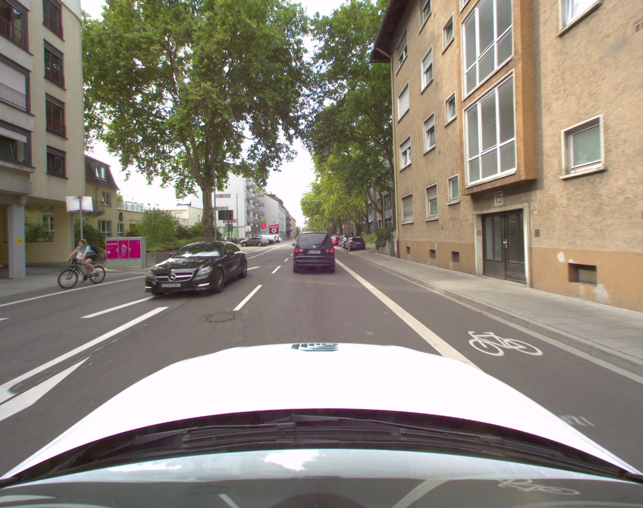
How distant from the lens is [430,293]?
7.44 meters

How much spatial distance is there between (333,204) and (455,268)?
3615 centimetres

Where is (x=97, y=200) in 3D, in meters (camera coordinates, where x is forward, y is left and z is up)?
(30.72, 25.03, 5.86)

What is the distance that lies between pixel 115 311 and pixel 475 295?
7.80 m

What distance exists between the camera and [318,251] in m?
11.1

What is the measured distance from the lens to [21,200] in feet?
40.0

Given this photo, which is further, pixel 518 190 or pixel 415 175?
pixel 415 175

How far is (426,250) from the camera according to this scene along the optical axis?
1330cm

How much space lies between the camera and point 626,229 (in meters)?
5.04

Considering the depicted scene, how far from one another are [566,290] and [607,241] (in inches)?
51.7

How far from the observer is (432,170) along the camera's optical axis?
12.2m

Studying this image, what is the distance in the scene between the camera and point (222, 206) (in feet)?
207

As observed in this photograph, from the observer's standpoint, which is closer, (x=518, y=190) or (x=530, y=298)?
(x=530, y=298)

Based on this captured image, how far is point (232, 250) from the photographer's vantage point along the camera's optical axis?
30.8 ft

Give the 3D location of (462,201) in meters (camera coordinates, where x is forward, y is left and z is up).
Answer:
(10.00, -4.86, 1.81)

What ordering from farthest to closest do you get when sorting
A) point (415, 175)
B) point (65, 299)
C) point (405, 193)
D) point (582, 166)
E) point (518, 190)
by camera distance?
point (405, 193) → point (415, 175) → point (65, 299) → point (518, 190) → point (582, 166)

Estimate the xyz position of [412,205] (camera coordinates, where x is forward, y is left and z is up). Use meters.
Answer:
(14.76, -4.66, 2.47)

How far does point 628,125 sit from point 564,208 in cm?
176

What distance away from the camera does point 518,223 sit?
300 inches

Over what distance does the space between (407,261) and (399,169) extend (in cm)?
526

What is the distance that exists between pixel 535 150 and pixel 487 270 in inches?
147

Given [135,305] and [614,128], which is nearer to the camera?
[614,128]

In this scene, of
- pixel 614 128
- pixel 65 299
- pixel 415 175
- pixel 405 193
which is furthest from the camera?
pixel 405 193
